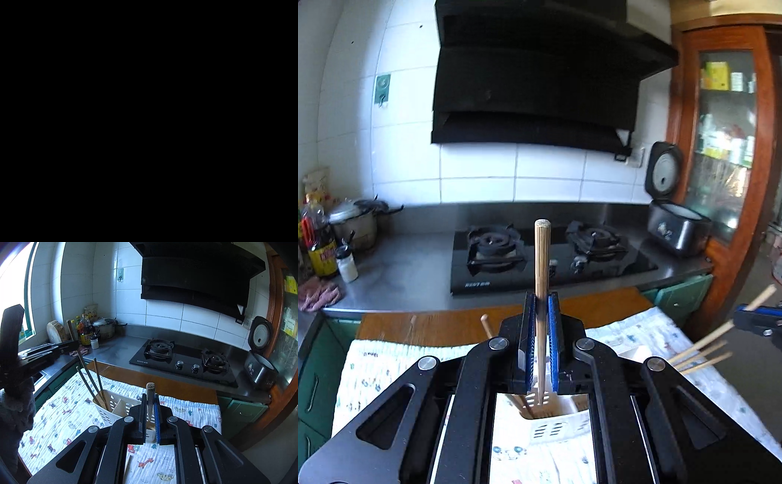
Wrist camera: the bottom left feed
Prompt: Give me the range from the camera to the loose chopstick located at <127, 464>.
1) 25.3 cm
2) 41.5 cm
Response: 1

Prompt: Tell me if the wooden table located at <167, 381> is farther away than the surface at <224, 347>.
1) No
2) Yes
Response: 1

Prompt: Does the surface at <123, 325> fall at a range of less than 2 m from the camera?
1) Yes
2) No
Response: 1

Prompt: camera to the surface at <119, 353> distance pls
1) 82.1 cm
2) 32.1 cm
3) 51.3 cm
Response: 1

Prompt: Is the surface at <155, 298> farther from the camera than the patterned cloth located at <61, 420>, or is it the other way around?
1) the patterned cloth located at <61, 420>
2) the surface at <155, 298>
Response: 2

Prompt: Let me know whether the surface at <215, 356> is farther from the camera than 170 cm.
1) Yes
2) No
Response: 2

